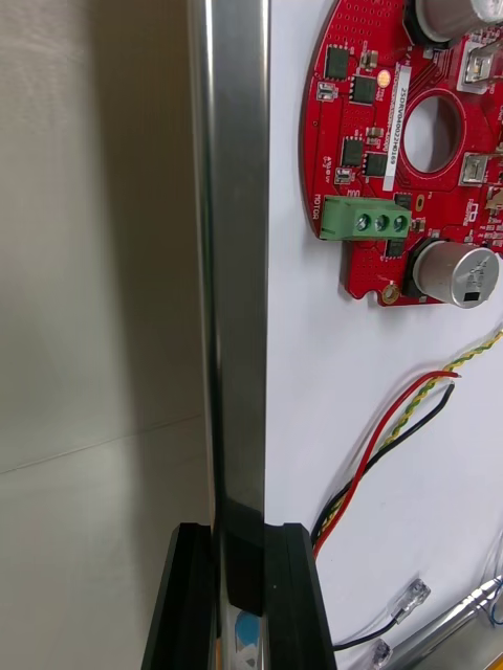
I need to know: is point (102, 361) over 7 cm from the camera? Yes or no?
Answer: yes
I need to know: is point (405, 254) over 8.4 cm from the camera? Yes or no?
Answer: yes
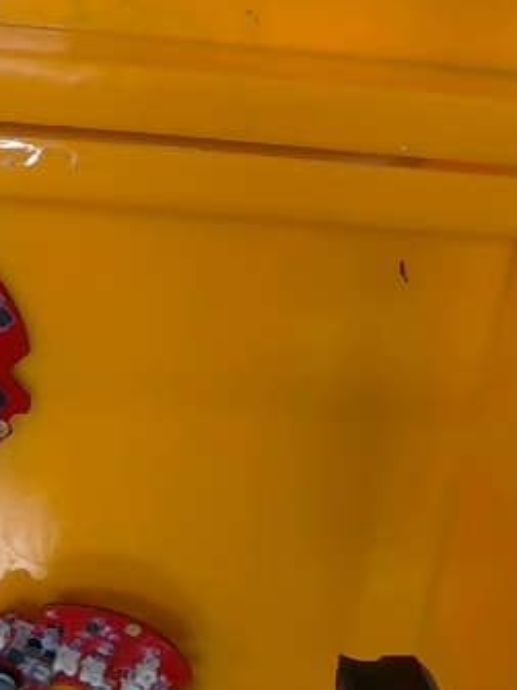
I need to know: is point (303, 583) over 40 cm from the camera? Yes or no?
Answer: no
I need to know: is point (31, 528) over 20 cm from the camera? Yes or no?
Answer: yes
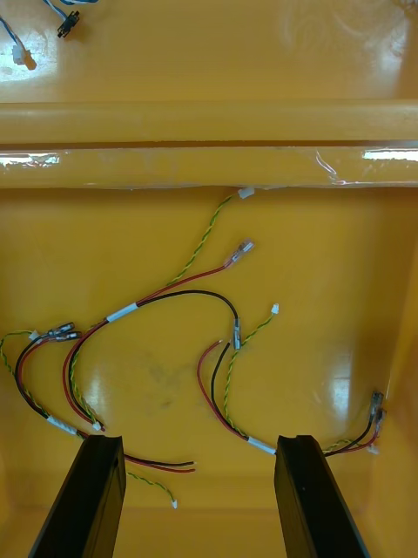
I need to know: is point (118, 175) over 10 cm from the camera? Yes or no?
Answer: yes
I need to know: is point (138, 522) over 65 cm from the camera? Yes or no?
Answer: no
